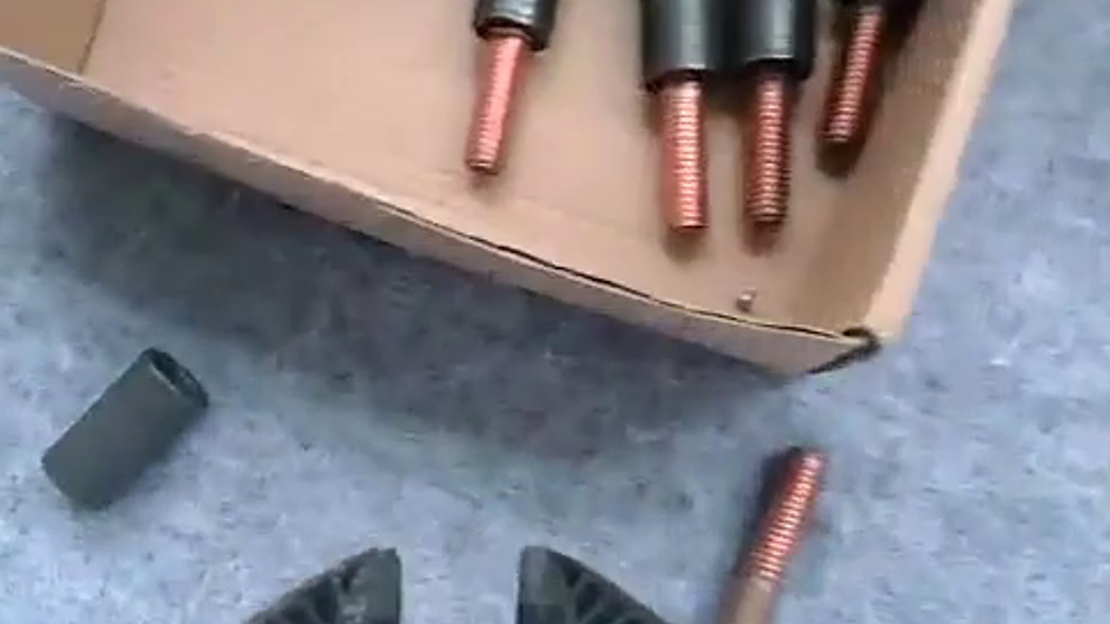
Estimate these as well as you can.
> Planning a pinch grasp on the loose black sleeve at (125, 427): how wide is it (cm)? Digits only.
2.0
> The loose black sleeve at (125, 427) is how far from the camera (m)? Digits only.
0.230
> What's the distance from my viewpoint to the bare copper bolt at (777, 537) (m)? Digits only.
0.215
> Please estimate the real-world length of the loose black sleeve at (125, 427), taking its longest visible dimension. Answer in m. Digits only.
0.038
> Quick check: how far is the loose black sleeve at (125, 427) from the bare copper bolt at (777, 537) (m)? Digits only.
0.141
